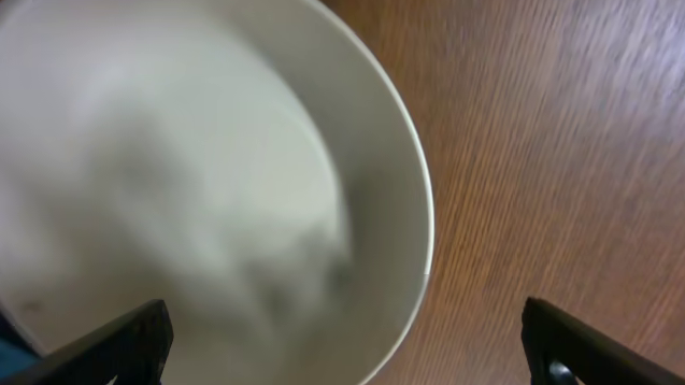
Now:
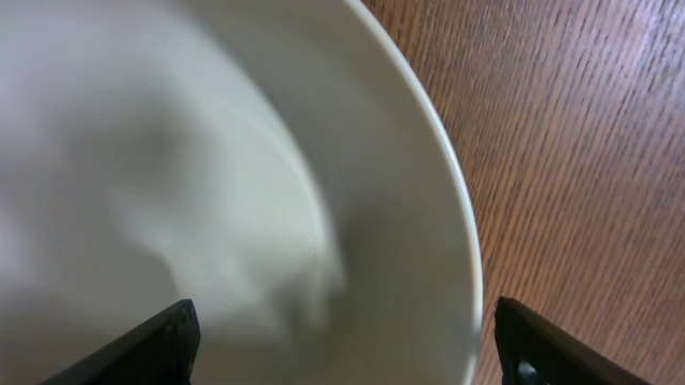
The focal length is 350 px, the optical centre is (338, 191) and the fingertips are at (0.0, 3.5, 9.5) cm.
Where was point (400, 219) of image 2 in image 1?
[390, 180]
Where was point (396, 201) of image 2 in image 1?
[387, 167]
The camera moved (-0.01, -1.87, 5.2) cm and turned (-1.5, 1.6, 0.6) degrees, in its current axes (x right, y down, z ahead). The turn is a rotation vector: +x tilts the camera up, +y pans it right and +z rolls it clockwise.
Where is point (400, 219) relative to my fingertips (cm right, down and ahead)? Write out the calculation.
In image 1: (390, 180)
Lens distortion: small
Without the rotation = (390, 180) rotated by (1.5, -1.6, -0.6) degrees = (380, 170)
Shift in y = 170 - 219 = -49 px
Pixels from centre = 170 - 191 = -21 px
Depth = (focal length · move down - pixels from centre · move ahead) / shift = (350 · (-1.87) - (-21) · 5.2) / (-49) = (-654.5 - (-109.2)) / (-49) = -545.3 / (-49) = 11.1 cm
Right of the camera = (x - centre x) · depth / focal length = (400 - 338) · 11.1 / 350 = 2.0 cm
Down from the camera = (y - centre y) · depth / focal length = (219 - 191) · 11.1 / 350 = 0.9 cm
Offset = (right, down, depth) - fingertips = (2.0, 0.9, 11.1) - (0.0, 3.5, 9.5) = (2.0, -2.6, 1.6) cm
Between the fingers? no
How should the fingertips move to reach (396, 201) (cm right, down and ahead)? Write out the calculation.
In image 1: (387, 167)
Lens distortion: small
Without the rotation = (387, 167) rotated by (1.5, -1.6, -0.6) degrees = (377, 157)
Shift in y = 157 - 201 = -44 px
Pixels from centre = 157 - 191 = -34 px
Depth = (focal length · move down - pixels from centre · move ahead) / shift = (350 · (-1.87) - (-34) · 5.2) / (-44) = (-654.5 - (-176.8)) / (-44) = -477.7 / (-44) = 10.9 cm
Right of the camera = (x - centre x) · depth / focal length = (396 - 338) · 10.9 / 350 = 1.8 cm
Down from the camera = (y - centre y) · depth / focal length = (201 - 191) · 10.9 / 350 = 0.3 cm
Offset = (right, down, depth) - fingertips = (1.8, 0.3, 10.9) - (0.0, 3.5, 9.5) = (1.8, -3.2, 1.4) cm
Between the fingers? no
